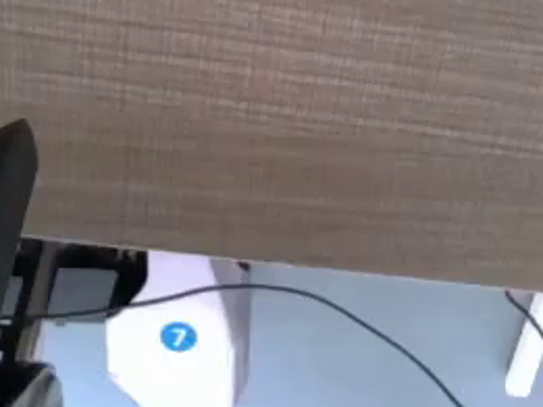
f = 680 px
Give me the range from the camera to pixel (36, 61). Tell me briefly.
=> Judging by eye, pixel (36, 61) is 23.3 cm from the camera.
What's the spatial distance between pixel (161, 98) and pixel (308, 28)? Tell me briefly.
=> As the crow flies, pixel (161, 98) to pixel (308, 28) is 5.7 cm.
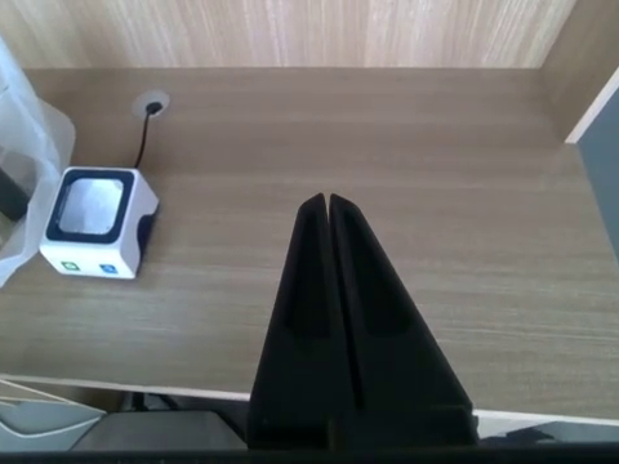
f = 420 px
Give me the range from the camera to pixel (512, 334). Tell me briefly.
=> Judging by eye, pixel (512, 334) is 42.8 cm from the camera.
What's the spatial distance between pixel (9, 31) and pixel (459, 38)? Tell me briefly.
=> As the crow flies, pixel (9, 31) to pixel (459, 38) is 65.2 cm.
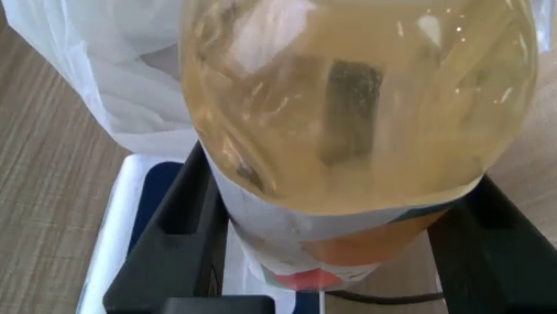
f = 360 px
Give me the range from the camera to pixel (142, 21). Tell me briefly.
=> Judging by eye, pixel (142, 21) is 24.9 cm from the camera.
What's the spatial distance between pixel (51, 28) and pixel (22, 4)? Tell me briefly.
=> As the crow flies, pixel (51, 28) to pixel (22, 4) is 1.8 cm.
